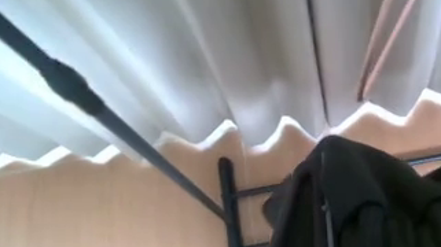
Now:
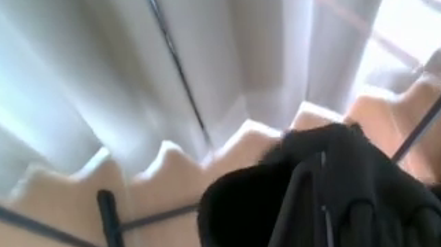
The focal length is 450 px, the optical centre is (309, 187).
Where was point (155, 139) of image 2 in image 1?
[277, 115]
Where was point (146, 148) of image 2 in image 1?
[268, 123]
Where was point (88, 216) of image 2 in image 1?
[209, 181]
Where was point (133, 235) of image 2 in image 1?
[247, 202]
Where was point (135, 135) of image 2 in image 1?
[261, 110]
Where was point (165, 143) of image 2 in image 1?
[284, 119]
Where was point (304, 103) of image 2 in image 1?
[426, 91]
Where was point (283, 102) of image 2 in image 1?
[406, 87]
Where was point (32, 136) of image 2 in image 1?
[173, 98]
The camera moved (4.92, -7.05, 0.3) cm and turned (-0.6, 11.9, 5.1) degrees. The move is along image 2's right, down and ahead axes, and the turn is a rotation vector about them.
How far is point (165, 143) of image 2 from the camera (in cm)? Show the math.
In image 1: (284, 119)
Lens distortion: small
With the camera's turn undone = (284, 119) rotated by (0.6, -11.9, -5.1) degrees = (181, 119)
Parallax in y = 119 - 143 = -24 px
Pixels from centre = 119 - 187 = -68 px
Depth = (focal length * move down - pixels from centre * move ahead) / parallax = (450 * (-7.05) - (-68) * 0.3) / (-24) = (-3172.5 - (-20.4)) / (-24) = -3152.1 / (-24) = 131.3 cm
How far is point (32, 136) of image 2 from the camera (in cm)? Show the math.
In image 1: (173, 98)
Lens distortion: small
With the camera's turn undone = (173, 98) rotated by (0.6, -11.9, -5.1) degrees = (53, 103)
Parallax in y = 103 - 136 = -33 px
Pixels from centre = 103 - 187 = -84 px
Depth = (focal length * move down - pixels from centre * move ahead) / parallax = (450 * (-7.05) - (-84) * 0.3) / (-33) = (-3172.5 - (-25.2)) / (-33) = -3147.3 / (-33) = 95.4 cm
